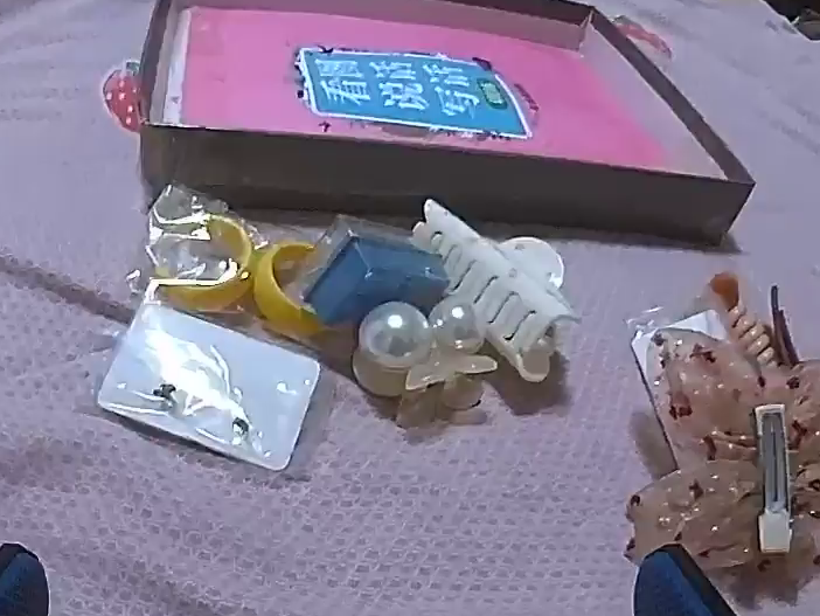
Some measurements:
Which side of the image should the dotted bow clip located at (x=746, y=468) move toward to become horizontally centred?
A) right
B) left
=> B
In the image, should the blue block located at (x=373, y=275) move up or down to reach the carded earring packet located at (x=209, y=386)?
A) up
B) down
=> B
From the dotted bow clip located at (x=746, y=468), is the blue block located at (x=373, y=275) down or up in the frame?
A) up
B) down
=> A
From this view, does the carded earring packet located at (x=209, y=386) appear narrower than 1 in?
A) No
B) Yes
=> A
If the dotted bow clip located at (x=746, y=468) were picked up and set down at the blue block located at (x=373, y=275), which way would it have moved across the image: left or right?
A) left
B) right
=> A
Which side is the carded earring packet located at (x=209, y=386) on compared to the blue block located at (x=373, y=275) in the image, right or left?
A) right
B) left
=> B
